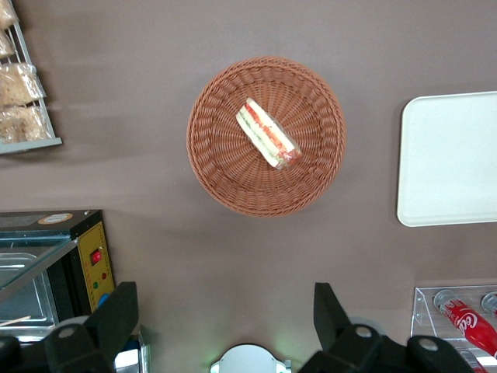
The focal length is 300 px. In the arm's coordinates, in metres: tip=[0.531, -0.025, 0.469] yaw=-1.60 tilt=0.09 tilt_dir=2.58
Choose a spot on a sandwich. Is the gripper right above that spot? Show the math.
Sandwich: at (268, 134)
Going straight down, the gripper lands at: (253, 162)
Error right in the image ≈ 0.028 m
Error up in the image ≈ 0.061 m
Image right, in the arm's axes = (cos(yaw), sin(yaw)) = (cos(-1.60), sin(-1.60)) = (-0.029, -1.000)
Image up, in the arm's axes = (-sin(yaw), cos(yaw)) = (1.000, -0.029)
Move = error right · image right + error up · image up = 0.028 · (-0.029, -1.000) + 0.061 · (1.000, -0.029) = (0.060, -0.030) m
Goal = tip + move = (0.531, -0.025) + (0.060, -0.030) = (0.591, -0.055) m
Length of the move = √(0.060² + (-0.030)²) = 0.067 m
Lined up (within 0.02 m)? 0.067 ≥ 0.02, so no
